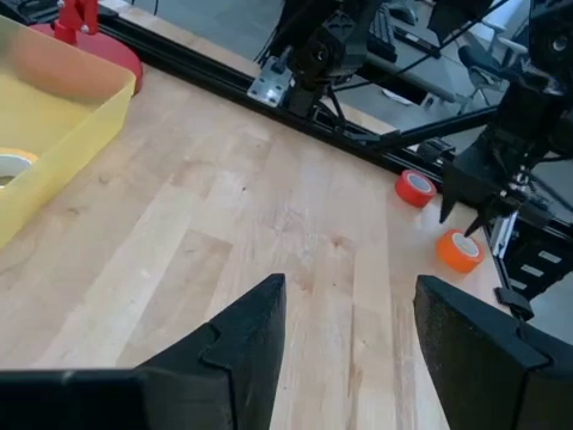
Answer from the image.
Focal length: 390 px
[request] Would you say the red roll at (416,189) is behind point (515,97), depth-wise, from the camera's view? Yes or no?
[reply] Yes.
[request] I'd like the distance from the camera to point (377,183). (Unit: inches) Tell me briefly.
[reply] Approximately 23.8 in.
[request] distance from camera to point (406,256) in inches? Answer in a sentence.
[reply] I'd say 19.7 in.
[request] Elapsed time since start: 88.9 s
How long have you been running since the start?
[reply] 88.9 seconds
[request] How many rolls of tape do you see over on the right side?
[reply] There are two rolls of tape on the right side.
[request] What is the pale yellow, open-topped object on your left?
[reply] It is a plastic bin.
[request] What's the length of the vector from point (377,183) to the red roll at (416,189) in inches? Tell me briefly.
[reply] Best guess: 2.3 in.
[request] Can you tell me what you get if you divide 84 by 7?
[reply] 84 divided by 7 is 12.
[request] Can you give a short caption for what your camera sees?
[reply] Robot gripper above a wooden work surface
